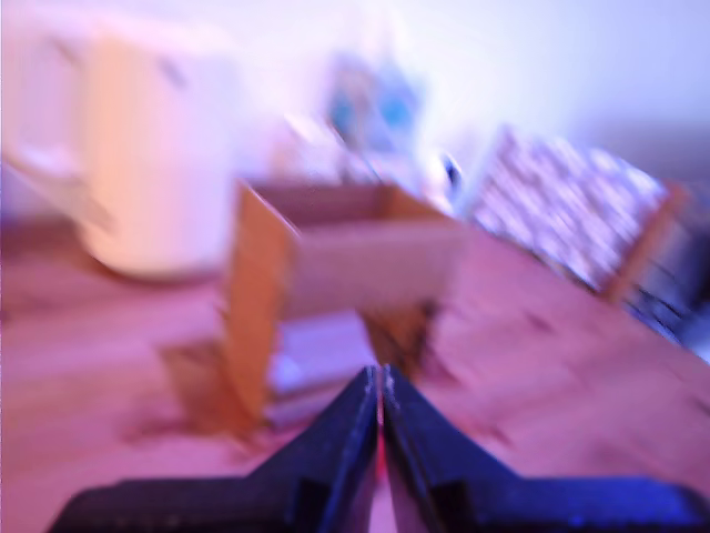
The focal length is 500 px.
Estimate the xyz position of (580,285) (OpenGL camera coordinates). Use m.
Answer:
(0.344, -0.023, -0.778)

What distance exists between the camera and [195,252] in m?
0.572

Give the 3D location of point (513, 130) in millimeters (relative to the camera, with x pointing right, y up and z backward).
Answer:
(278, 252, -901)

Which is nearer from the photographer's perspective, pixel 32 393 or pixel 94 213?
pixel 32 393

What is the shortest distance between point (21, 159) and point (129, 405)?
278 mm

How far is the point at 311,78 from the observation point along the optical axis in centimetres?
74.9

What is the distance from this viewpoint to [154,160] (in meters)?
0.499

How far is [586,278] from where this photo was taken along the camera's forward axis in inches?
31.08

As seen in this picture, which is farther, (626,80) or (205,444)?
(626,80)

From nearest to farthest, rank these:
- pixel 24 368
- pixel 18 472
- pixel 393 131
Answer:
pixel 18 472
pixel 24 368
pixel 393 131

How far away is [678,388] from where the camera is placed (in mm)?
557

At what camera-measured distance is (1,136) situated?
1.593 ft

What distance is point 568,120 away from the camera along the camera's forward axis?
3.435 feet

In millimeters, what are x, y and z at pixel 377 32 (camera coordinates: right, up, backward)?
(29, 362, -764)

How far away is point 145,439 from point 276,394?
10.0 cm

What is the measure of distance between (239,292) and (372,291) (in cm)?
10.9

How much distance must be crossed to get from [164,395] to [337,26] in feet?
1.878

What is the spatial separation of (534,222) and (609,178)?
5.56 inches

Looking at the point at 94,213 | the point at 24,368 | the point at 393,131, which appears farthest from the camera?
the point at 393,131

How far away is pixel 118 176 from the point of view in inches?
19.82

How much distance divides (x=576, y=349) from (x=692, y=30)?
0.916 meters

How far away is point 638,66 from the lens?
3.492 feet

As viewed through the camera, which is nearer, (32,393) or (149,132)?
(32,393)
